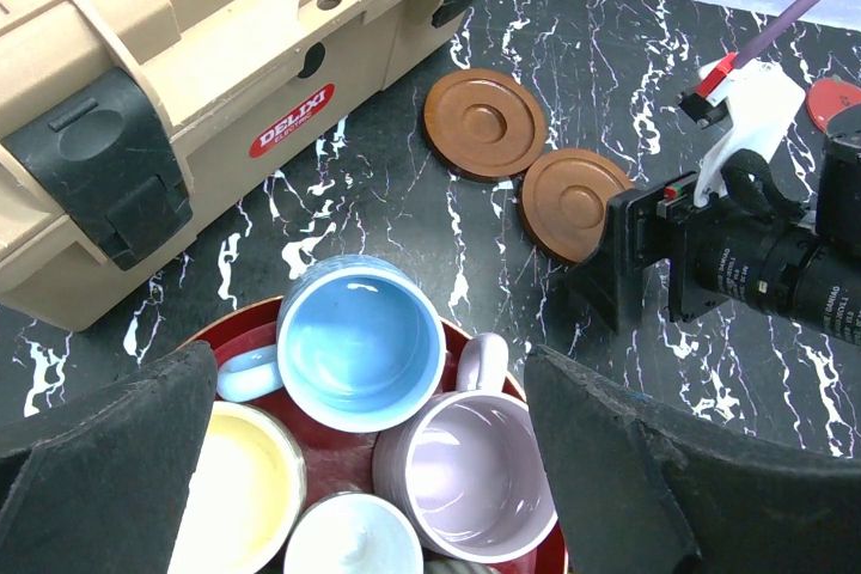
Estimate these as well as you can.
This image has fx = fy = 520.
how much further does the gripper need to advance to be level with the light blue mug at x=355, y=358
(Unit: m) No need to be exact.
Something like 0.10 m.
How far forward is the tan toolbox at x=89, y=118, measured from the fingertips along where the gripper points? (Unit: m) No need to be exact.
The tan toolbox at x=89, y=118: 0.08 m.
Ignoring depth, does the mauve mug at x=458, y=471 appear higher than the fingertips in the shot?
No.
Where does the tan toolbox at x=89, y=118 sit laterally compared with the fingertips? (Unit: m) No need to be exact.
That's 0.10 m left.
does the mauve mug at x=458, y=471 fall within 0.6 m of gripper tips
Yes
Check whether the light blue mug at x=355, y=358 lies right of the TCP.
No
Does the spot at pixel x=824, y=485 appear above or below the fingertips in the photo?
The spot at pixel x=824, y=485 appears below the fingertips in the photo.
